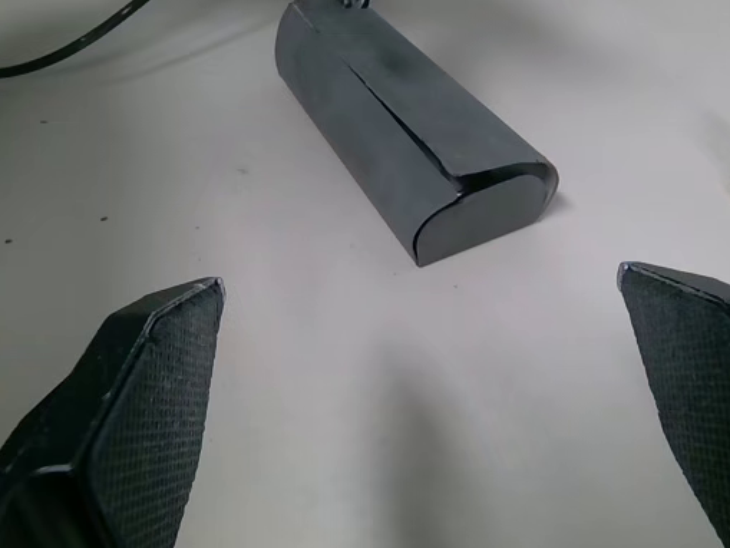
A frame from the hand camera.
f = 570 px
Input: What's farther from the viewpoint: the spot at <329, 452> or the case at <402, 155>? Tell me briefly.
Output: The case at <402, 155>, I'd say.
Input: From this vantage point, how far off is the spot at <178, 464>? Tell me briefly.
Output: Roughly 0.076 meters.
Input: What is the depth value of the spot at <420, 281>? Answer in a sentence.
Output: It's 0.207 meters away.
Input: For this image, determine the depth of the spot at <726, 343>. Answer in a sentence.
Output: Its depth is about 0.071 meters.
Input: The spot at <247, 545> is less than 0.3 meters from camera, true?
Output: Yep.
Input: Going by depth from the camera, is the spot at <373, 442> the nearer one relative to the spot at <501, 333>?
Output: Yep.
